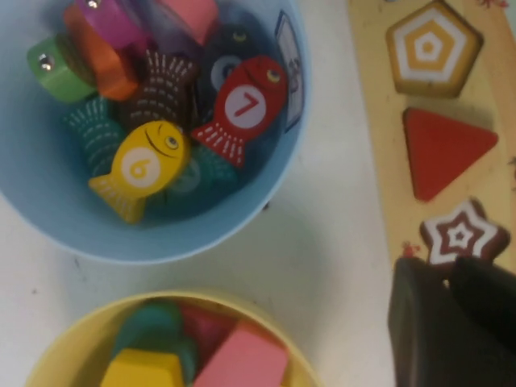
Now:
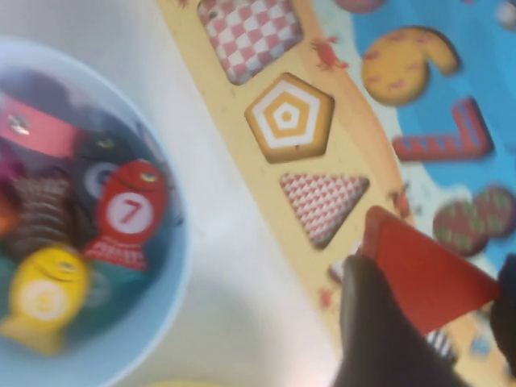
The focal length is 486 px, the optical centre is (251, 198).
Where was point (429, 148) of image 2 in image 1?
out of view
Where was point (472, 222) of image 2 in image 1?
out of view
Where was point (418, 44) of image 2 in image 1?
out of view
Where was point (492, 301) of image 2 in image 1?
moved
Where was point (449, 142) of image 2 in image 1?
out of view
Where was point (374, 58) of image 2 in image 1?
out of view
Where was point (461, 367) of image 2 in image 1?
out of view
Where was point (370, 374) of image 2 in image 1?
on the gripper
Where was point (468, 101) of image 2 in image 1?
out of view
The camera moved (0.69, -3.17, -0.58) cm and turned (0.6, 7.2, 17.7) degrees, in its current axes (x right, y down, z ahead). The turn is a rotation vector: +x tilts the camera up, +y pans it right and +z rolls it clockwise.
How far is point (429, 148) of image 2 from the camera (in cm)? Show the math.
Match in image 1: out of view, so can't triangulate
Depth by eye ≈ 21.7 cm
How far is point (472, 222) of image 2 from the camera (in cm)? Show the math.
Match in image 1: out of view, so can't triangulate
Depth by eye ≈ 22.3 cm
